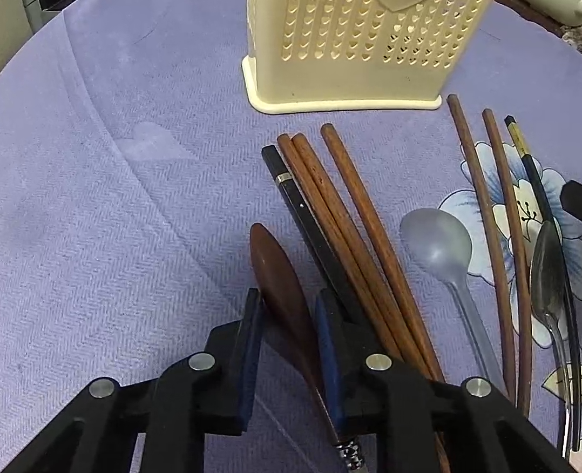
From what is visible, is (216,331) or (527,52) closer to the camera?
(216,331)

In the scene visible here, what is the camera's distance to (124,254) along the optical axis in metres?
0.133

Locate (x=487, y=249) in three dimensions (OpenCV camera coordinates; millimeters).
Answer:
(104, 8, 154)

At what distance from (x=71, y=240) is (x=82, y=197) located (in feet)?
0.077

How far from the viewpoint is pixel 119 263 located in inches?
5.13

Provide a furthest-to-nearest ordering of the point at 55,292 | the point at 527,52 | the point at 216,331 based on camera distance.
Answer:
the point at 527,52
the point at 55,292
the point at 216,331

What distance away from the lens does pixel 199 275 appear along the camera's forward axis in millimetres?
133

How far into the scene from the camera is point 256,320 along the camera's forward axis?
102mm

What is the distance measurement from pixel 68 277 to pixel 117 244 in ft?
0.094

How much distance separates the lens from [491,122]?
0.645 ft

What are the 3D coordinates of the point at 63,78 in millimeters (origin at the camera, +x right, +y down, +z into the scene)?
(-168, -114, 182)

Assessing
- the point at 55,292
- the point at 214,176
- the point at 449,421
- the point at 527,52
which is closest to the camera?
the point at 449,421

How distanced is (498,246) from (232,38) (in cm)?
22.6

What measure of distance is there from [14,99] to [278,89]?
204 millimetres

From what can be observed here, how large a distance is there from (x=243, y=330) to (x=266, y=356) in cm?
3.3

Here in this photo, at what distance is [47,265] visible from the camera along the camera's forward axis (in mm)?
124

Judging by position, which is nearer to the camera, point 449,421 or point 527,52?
point 449,421

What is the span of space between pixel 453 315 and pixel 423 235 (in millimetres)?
42

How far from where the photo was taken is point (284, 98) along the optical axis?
17.5 centimetres

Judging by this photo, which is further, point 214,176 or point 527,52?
point 527,52

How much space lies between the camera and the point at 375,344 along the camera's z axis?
0.089m

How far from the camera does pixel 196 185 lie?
0.500 feet

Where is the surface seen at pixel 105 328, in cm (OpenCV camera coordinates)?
(-7.6, 3.9, 11.7)
